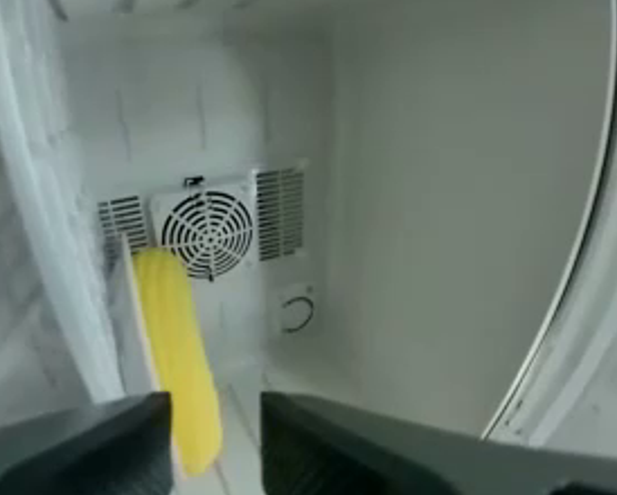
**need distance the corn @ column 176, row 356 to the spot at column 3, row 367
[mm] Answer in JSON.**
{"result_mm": 215}

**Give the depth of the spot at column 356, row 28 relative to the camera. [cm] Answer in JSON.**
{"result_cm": 24.2}

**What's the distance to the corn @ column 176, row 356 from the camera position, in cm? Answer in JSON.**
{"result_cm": 17.3}

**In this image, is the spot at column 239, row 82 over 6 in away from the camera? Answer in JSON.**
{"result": true}

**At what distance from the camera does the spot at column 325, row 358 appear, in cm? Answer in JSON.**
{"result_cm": 38.8}

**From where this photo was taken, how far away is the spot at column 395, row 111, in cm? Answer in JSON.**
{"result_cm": 24.8}

